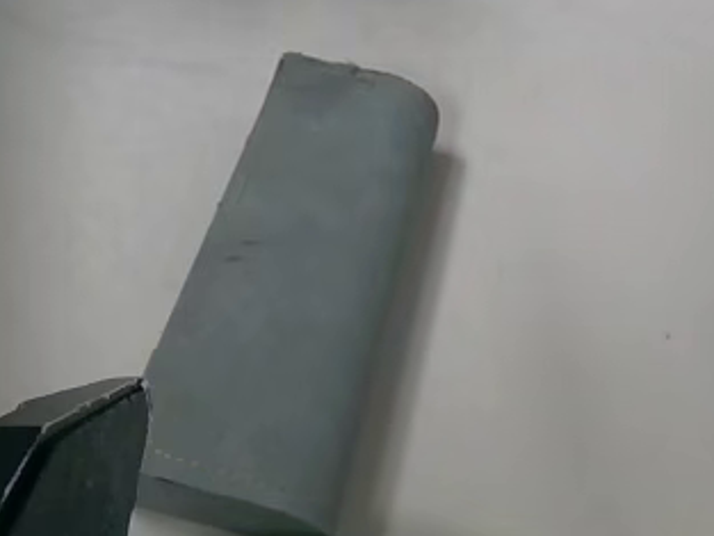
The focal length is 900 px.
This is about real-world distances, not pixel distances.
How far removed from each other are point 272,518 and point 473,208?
0.125 metres

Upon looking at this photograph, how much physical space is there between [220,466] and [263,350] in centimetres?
3.5

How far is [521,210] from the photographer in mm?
291

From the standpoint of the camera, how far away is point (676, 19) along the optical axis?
35.6 cm

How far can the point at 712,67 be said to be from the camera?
1.121 feet

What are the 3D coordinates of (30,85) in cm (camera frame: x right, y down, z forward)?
(-11.2, -6.3, 31.2)

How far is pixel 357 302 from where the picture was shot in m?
0.246

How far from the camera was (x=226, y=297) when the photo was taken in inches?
9.48

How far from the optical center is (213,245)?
25.0 centimetres

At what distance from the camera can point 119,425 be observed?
9.1cm

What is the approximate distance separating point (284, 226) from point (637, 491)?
4.76 inches

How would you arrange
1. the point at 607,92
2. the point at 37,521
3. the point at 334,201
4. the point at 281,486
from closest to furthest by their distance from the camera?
the point at 37,521 → the point at 281,486 → the point at 334,201 → the point at 607,92

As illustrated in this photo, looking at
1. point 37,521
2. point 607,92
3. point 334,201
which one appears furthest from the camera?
point 607,92

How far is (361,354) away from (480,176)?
0.089 metres

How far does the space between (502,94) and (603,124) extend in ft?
0.119

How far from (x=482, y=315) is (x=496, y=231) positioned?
33 mm

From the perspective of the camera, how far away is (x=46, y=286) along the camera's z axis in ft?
0.865

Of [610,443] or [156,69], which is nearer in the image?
[610,443]

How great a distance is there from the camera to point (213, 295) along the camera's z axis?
0.789 ft

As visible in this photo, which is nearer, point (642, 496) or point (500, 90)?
point (642, 496)

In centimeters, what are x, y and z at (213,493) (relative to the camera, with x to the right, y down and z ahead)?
(-3.3, 5.3, 20.7)

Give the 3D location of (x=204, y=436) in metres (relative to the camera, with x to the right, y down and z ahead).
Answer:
(-0.037, 0.041, 0.216)

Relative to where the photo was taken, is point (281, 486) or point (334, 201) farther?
point (334, 201)
